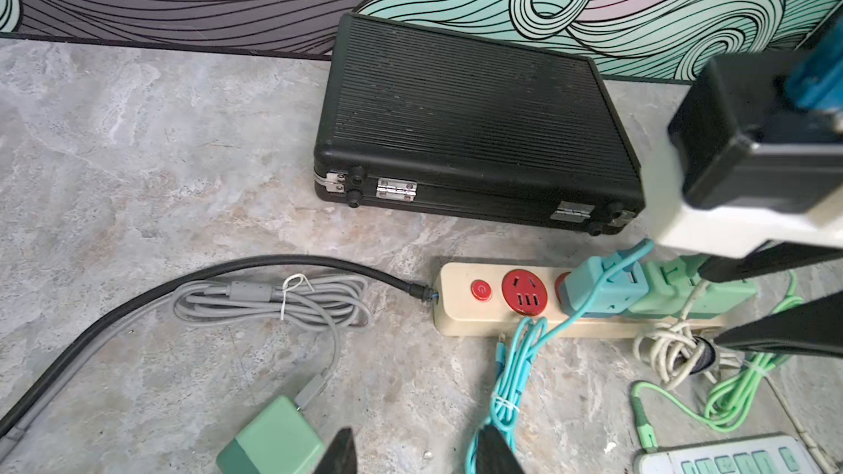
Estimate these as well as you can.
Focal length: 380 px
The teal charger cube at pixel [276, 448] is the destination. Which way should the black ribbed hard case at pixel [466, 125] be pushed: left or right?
Left
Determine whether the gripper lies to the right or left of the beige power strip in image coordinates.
Left
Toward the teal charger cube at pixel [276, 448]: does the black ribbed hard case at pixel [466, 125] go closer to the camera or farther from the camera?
Closer
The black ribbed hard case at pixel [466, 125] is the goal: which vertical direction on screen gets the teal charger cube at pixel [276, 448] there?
Up
